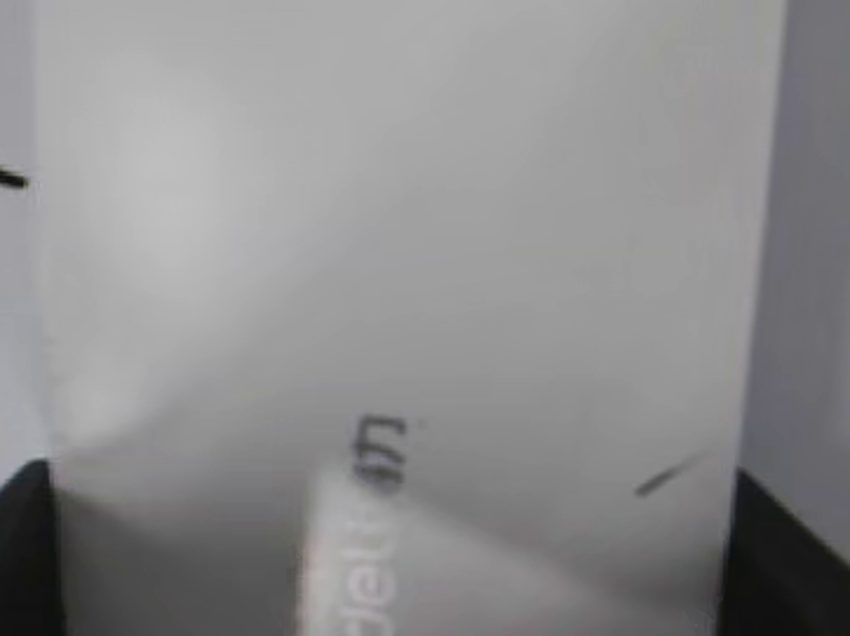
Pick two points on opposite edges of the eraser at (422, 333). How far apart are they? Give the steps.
Physical span ≈ 5.9 cm
Edge pixels: (45, 333), (750, 333)
Apparent span = 750 − 45 = 705 px
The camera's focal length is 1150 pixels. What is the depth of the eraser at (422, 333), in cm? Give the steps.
Distance from the camera = focal length × physical span ÷ apparent span = 1150 × 5.9 ÷ 705 = 9.6 cm
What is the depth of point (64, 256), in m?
0.097
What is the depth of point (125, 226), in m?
0.095
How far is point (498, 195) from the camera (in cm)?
9.1
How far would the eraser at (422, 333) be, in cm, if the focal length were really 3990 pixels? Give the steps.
Distance from the camera = focal length × physical span ÷ apparent span = 3990 × 5.9 ÷ 705 = 33.4 cm
